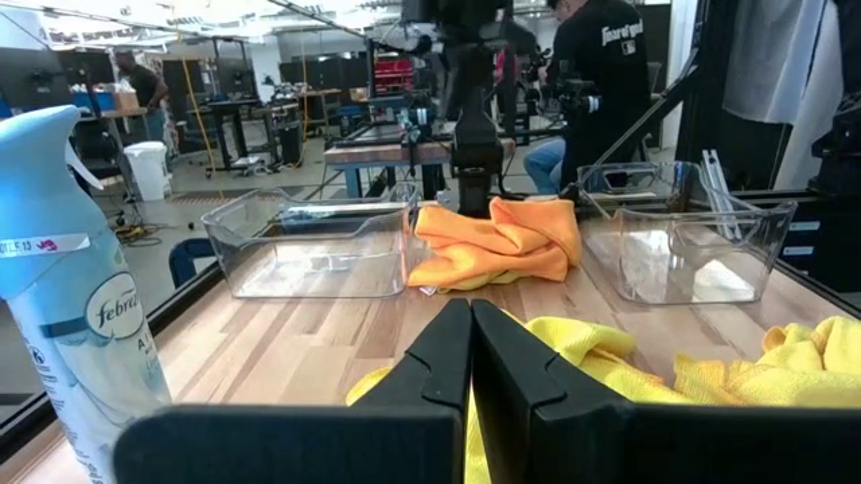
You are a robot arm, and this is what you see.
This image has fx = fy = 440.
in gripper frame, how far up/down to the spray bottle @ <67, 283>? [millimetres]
The up/down offset of the spray bottle @ <67, 283> from the tool axis, in the gripper's own frame, is 45mm down.
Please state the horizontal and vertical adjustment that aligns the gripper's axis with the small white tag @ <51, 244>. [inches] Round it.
Aligning the claw with the small white tag @ <51, 244> in the tool frame takes 8in to the left and 1in down.
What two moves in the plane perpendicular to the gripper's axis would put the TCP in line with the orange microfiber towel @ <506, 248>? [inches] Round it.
It's 3in to the right and 5in down in the gripper's frame.
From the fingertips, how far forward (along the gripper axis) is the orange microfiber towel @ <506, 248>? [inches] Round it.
16in from the fingertips.
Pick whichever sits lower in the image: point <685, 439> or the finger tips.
Point <685, 439> is lower in the image.
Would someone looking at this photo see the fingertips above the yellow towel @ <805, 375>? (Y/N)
Y.
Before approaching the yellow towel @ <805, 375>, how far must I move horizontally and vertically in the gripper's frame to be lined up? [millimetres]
The sideways and vertical offset from the gripper's axis to the yellow towel @ <805, 375> is 228mm to the right and 117mm down.
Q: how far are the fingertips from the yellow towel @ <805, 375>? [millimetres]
290mm, roughly.
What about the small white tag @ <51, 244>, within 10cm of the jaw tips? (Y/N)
N
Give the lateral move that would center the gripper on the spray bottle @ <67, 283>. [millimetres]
Looks like 212mm to the left.
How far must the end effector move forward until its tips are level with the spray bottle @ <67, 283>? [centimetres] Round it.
Something like 12cm.
